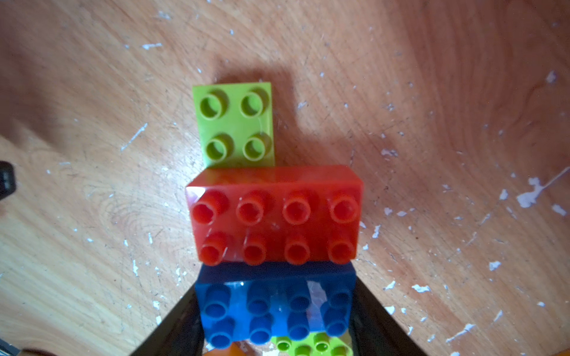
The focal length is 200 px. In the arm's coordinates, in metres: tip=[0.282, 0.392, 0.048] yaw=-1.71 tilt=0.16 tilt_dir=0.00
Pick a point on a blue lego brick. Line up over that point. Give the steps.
Blue lego brick: at (248, 314)
Spot straight below the gripper: (280, 287)
Gap right in the picture ≈ -0.013 m
Gap up in the picture ≈ 0.004 m
Picture right, in the arm's axes = (cos(yaw), sin(yaw)) = (cos(-1.71), sin(-1.71)) = (-0.139, -0.990)
Picture up, in the arm's axes = (-sin(yaw), cos(yaw)) = (0.990, -0.139)
Move = gap right × picture right + gap up × picture up = -0.013 × (-0.139, -0.990) + 0.004 × (0.990, -0.139) = (0.006, 0.012) m
Target = tip + move = (0.282, 0.392) + (0.006, 0.012) = (0.288, 0.404) m
Distance to move = √(0.006² + 0.012²) = 0.013 m
Lined up before the move (within 0.02 m)? 0.013 < 0.02, so yes
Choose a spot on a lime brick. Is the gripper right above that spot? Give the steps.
Lime brick: at (234, 108)
Spot straight below the gripper: (280, 287)
Gap right in the picture ≈ -0.020 m
Gap up in the picture ≈ 0.076 m
Picture right, in the arm's axes = (cos(yaw), sin(yaw)) = (cos(-1.71), sin(-1.71)) = (-0.139, -0.990)
Picture up, in the arm's axes = (-sin(yaw), cos(yaw)) = (0.990, -0.139)
Move = gap right × picture right + gap up × picture up = -0.020 × (-0.139, -0.990) + 0.076 × (0.990, -0.139) = (0.078, 0.009) m
Target = tip + move = (0.282, 0.392) + (0.078, 0.009) = (0.360, 0.401) m
Distance to move = √(0.078² + 0.009²) = 0.079 m
Lined up (within 0.02 m)? 0.079 ≥ 0.02, so no
